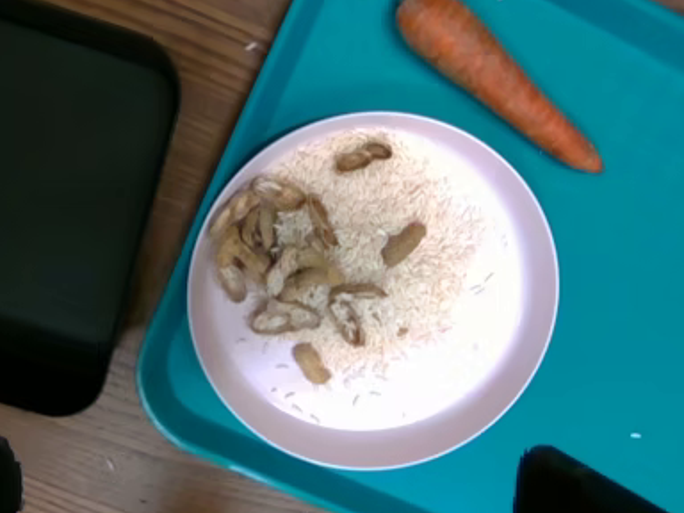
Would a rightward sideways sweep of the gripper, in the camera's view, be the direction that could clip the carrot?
Yes.
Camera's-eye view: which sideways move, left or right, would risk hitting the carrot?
Right.
